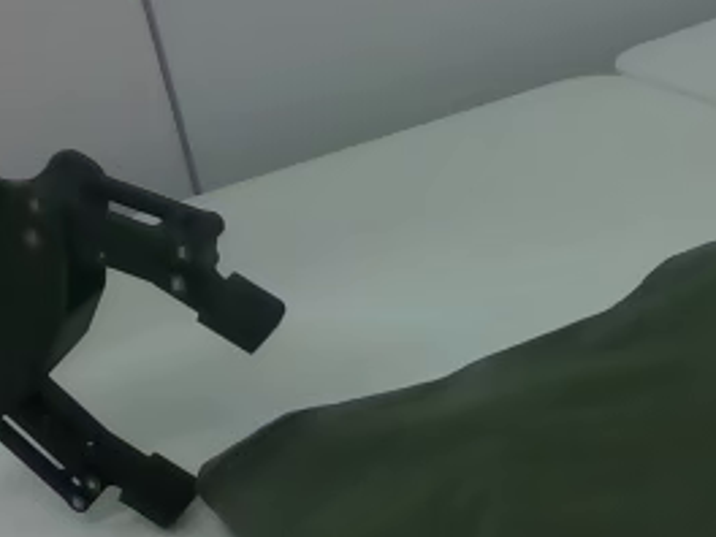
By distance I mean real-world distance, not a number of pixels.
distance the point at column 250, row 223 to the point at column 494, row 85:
8.2 inches.
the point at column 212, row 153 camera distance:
33.1 inches.
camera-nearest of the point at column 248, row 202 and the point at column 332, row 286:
The point at column 332, row 286.
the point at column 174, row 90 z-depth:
32.5 inches.
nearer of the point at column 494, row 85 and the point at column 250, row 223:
The point at column 250, row 223.
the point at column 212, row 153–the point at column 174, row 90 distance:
1.5 inches.
